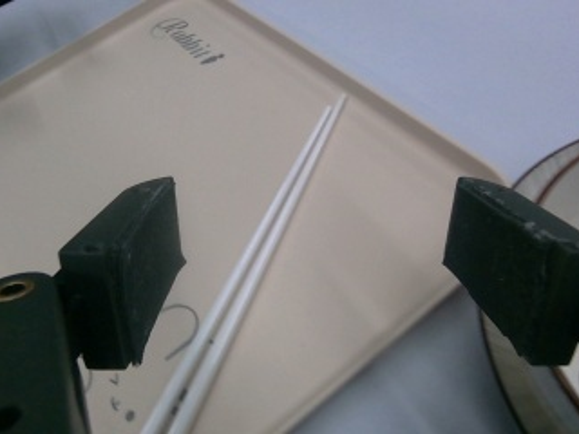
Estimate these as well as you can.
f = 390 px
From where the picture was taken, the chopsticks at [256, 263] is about 200 millimeters away.
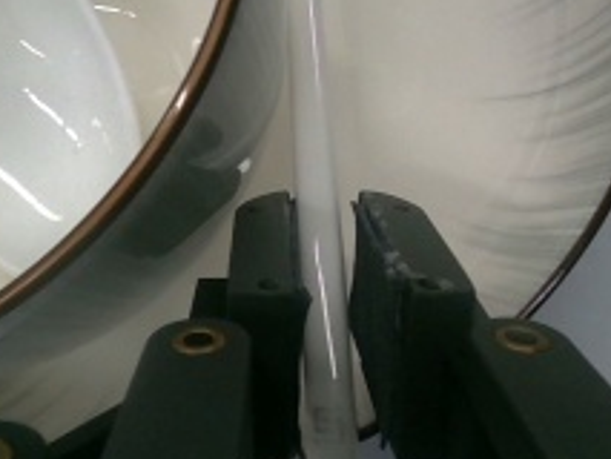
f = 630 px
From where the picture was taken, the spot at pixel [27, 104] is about 121 millimeters away.
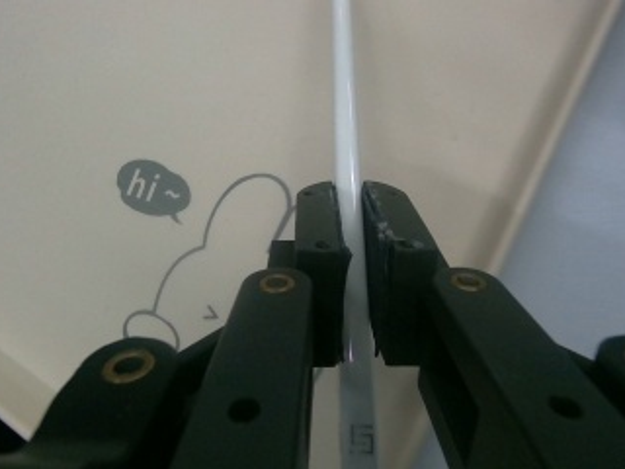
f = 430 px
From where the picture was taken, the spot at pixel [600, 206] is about 114 millimeters away.
